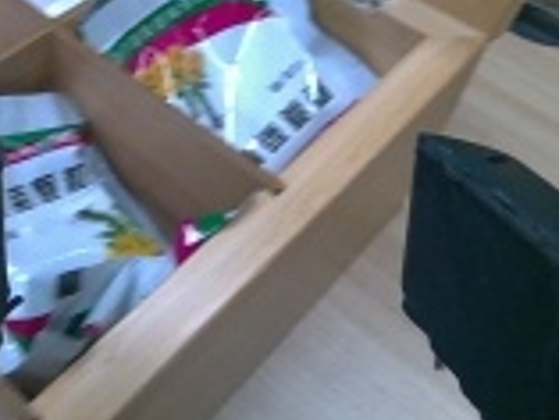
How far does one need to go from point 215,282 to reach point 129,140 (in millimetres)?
55

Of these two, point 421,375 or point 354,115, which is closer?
point 354,115

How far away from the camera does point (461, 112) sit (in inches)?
11.80

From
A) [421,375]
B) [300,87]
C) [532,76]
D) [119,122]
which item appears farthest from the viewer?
[532,76]

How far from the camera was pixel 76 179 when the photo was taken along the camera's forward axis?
18.7 centimetres

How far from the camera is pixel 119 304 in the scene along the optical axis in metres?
0.151

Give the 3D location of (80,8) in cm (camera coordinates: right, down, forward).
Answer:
(-5.0, -5.1, 18.7)

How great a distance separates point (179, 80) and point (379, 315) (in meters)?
0.094

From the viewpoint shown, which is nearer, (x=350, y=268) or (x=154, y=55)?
(x=154, y=55)

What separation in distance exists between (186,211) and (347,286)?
0.242 ft

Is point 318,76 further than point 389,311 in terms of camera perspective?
No

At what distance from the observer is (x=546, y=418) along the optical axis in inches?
3.09

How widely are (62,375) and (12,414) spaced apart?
0.036ft

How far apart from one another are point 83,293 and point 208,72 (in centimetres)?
8.1

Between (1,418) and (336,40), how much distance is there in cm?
13.9

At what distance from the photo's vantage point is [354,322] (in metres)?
0.240

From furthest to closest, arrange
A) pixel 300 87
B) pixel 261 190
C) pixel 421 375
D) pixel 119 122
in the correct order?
pixel 421 375
pixel 300 87
pixel 119 122
pixel 261 190

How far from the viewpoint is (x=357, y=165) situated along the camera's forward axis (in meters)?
0.176

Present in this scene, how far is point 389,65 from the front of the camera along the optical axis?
0.219 meters

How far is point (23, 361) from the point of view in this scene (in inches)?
5.53

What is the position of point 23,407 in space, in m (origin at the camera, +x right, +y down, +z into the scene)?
(-0.044, 0.034, 0.130)

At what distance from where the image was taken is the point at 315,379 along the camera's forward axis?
0.227 metres

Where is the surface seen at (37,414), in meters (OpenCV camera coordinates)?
(-0.041, 0.035, 0.130)
